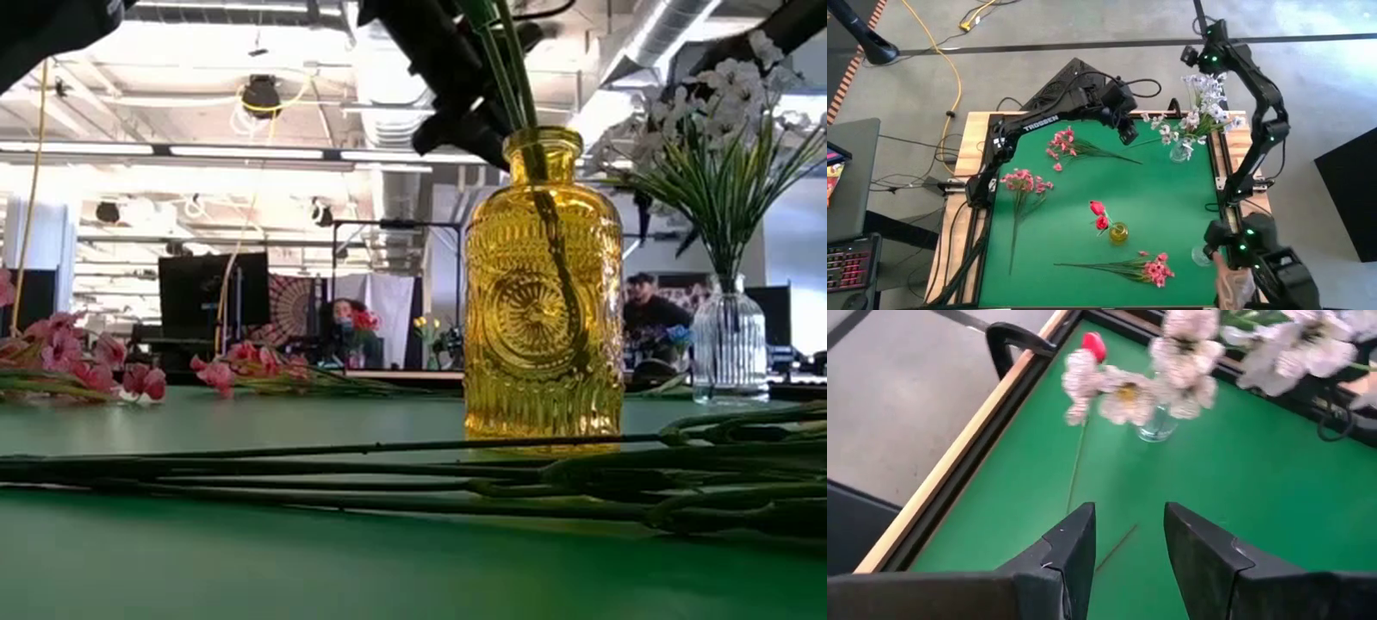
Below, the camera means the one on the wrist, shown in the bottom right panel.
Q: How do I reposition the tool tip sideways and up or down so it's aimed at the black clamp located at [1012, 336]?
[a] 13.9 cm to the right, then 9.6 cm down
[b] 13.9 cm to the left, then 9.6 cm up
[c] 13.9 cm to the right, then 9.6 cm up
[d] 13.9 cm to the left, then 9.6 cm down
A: b
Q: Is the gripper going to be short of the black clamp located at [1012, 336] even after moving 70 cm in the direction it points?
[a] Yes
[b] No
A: b
